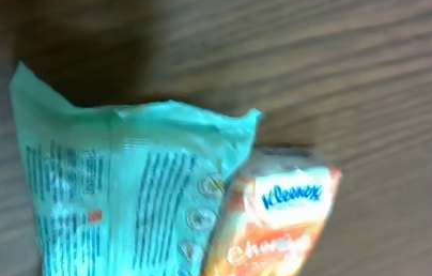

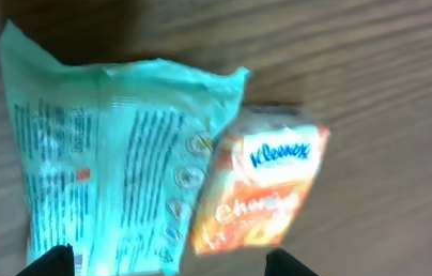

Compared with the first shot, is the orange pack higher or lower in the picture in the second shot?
higher

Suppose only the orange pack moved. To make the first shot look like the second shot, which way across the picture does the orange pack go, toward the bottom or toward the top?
toward the top

